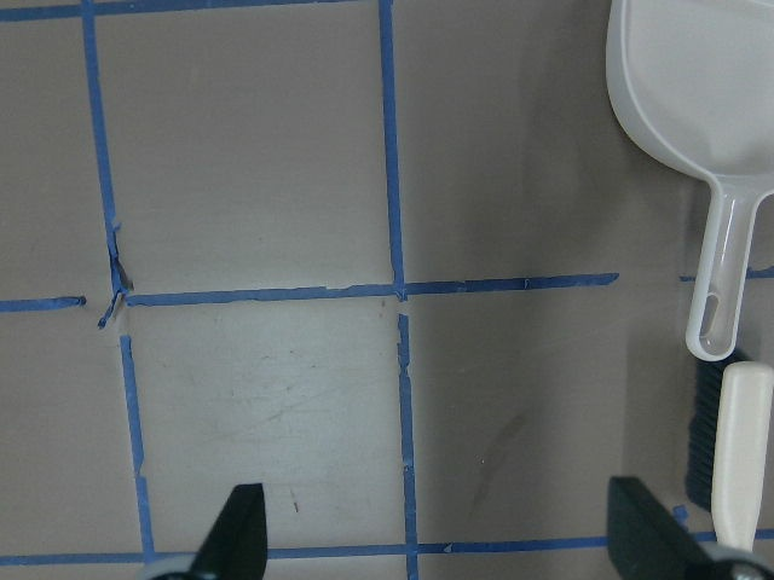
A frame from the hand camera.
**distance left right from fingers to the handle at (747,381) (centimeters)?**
Right: 26.0 cm.

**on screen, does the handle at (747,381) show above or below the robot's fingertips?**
Above.

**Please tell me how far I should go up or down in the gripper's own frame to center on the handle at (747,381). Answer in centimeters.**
Down: 4.1 cm.

